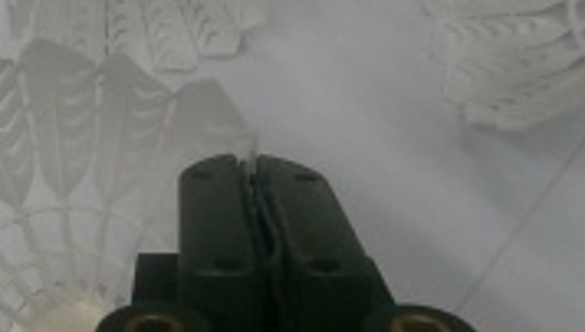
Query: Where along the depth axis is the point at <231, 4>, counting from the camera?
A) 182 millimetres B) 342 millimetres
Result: A)
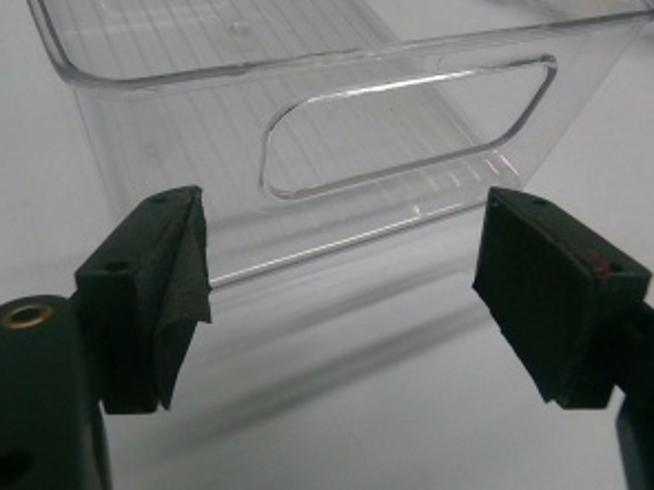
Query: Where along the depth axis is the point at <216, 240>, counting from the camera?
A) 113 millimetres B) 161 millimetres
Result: B)
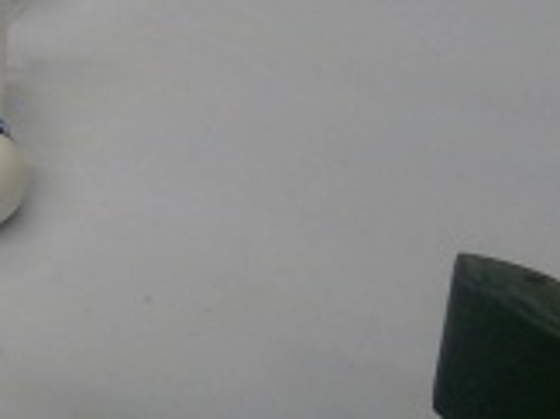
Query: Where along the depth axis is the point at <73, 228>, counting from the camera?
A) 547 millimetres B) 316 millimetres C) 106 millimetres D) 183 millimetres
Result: D)
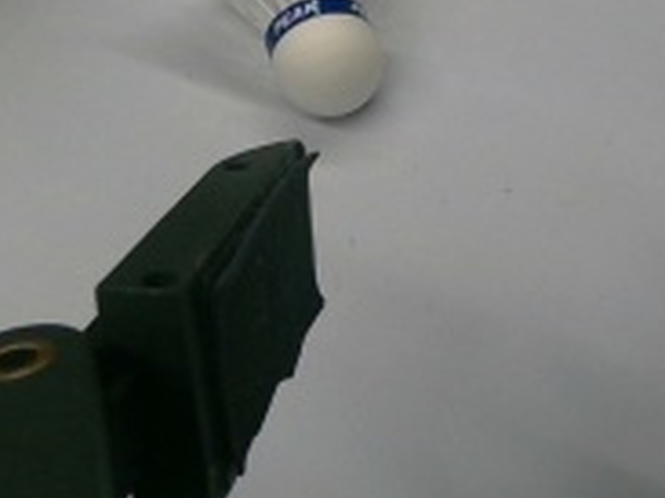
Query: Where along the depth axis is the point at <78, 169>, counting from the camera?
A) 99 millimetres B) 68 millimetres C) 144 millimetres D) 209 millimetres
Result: D)
